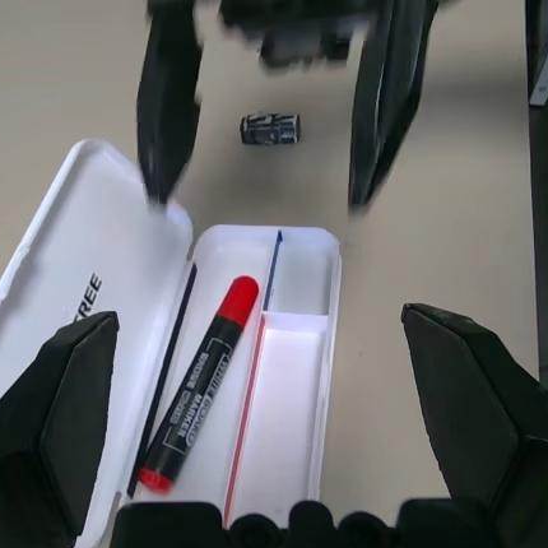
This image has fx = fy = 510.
At full length, the red marker at [199, 385] measures close to 12.7 cm.
The distance between the lens and the red marker at [199, 385] is 25.2 cm.
A gripper closing on the red marker at [199, 385] needs an opening of about 1.7 cm.
